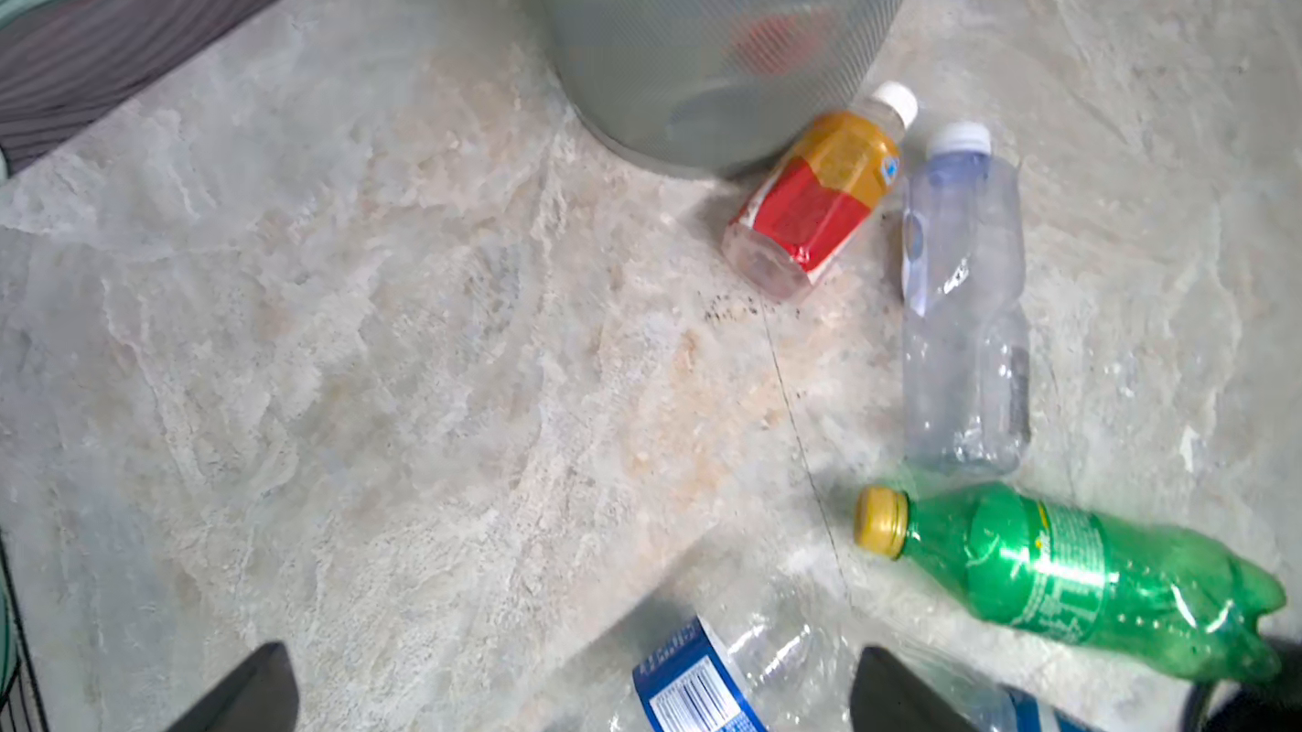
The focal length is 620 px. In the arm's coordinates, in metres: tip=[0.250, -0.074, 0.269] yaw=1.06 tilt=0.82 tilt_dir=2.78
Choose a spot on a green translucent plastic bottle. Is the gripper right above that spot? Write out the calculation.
Green translucent plastic bottle: at (1087, 579)
Going straight down, the gripper lands at: (648, 575)
Gap right in the image ≈ 0.194 m
Gap up in the image ≈ 0.001 m
Image right, in the arm's axes = (cos(yaw), sin(yaw)) = (cos(1.06), sin(1.06)) = (0.489, 0.872)
Image up, in the arm's axes = (-sin(yaw), cos(yaw)) = (-0.872, 0.489)
Move = gap right × image right + gap up × image up = 0.194 × (0.489, 0.872) + 0.001 × (-0.872, 0.489) = (0.094, 0.170) m
Goal = tip + move = (0.250, -0.074) + (0.094, 0.170) = (0.344, 0.096) m
Length of the move = √(0.094² + 0.170²) = 0.194 m
Lined up (within 0.02 m)? 0.194 ≥ 0.02, so no
